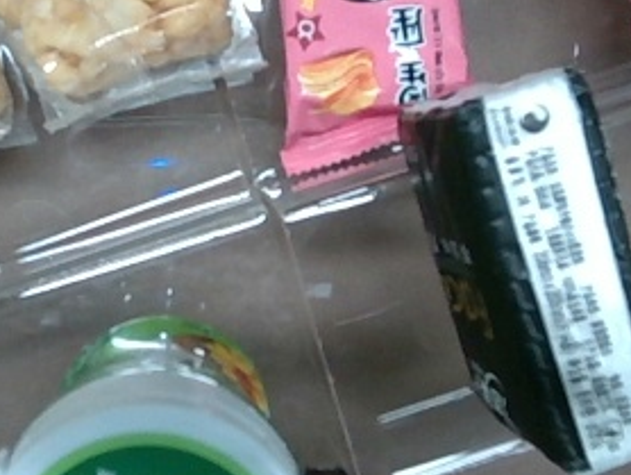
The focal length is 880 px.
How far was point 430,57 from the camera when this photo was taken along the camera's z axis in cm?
24.0

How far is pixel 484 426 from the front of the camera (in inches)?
12.36

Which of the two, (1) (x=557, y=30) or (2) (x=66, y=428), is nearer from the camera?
(2) (x=66, y=428)

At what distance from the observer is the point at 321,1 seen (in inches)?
9.19

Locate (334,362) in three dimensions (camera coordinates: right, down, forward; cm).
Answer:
(0.6, 4.3, 30.6)

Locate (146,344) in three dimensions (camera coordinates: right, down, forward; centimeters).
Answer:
(-3.5, 2.2, 17.7)

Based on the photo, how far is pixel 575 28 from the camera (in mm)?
309

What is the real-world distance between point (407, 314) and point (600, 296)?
142 millimetres

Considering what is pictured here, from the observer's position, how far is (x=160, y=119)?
0.291m

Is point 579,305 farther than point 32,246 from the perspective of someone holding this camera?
No

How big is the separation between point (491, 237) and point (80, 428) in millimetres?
84

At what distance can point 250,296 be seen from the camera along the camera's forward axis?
300mm

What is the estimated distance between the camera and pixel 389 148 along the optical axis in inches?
9.84

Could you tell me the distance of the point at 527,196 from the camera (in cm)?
16.5

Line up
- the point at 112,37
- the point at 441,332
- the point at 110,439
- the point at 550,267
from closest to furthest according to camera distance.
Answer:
the point at 110,439 < the point at 550,267 < the point at 112,37 < the point at 441,332

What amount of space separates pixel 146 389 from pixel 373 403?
18.2 centimetres

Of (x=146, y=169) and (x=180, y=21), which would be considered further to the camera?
(x=146, y=169)

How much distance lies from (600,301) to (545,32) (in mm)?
164

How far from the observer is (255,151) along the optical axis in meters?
0.294

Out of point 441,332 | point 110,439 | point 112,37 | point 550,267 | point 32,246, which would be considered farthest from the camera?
point 441,332

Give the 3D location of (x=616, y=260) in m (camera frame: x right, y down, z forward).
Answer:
(0.055, 0.004, 0.169)

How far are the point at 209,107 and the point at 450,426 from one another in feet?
0.450

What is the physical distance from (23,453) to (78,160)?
17.6cm
